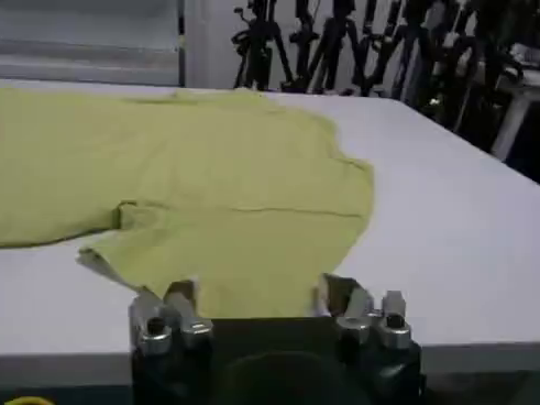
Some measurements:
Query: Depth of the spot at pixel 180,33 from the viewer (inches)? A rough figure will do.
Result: Estimated at 38 inches.
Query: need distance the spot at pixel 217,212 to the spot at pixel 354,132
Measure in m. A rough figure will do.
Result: Estimated: 0.31 metres.
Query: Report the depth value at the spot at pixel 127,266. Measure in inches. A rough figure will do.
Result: Looks like 9 inches.
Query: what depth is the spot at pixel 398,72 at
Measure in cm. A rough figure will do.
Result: The depth is 129 centimetres.
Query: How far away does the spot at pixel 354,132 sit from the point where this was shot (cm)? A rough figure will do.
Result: Roughly 54 centimetres from the viewpoint.
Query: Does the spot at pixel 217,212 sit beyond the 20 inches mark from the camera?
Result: no
